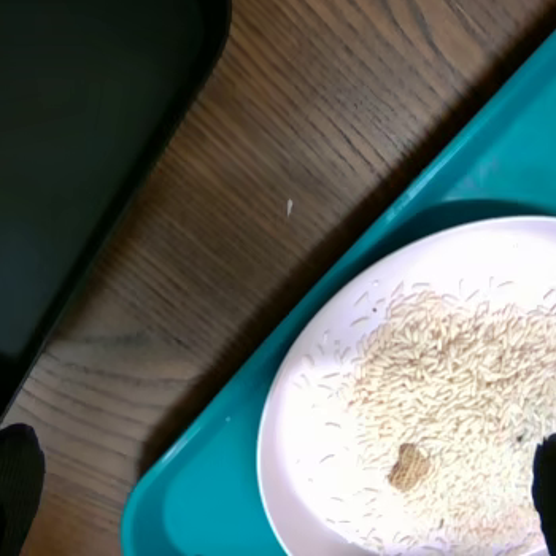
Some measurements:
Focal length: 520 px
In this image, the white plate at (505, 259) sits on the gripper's right.
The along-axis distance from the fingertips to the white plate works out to 11 cm.
